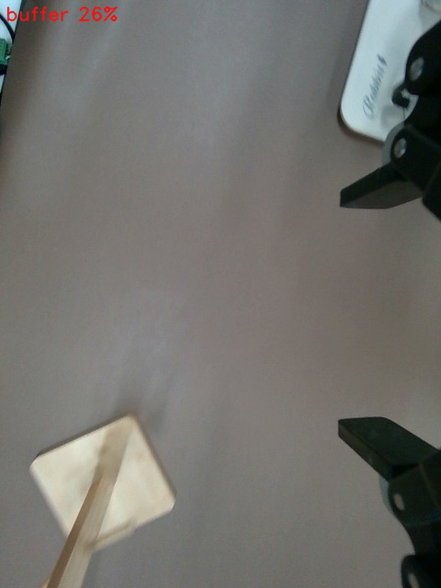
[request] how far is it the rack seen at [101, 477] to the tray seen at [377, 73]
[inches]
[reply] 28.0 inches.
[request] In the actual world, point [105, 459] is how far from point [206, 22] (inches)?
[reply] 24.9 inches.
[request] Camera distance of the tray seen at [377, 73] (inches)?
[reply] 20.0 inches.
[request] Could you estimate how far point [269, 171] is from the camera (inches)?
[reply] 20.1 inches.
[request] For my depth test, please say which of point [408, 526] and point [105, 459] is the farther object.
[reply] Point [105, 459].
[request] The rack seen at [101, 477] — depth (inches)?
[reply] 20.4 inches.
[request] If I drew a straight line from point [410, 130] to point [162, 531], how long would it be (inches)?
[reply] 24.6 inches.
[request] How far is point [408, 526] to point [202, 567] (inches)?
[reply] 23.2 inches.
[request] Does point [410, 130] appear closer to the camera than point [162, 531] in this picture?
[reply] Yes.
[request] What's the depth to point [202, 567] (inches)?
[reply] 21.8 inches.
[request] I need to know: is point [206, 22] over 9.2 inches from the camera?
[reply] Yes.
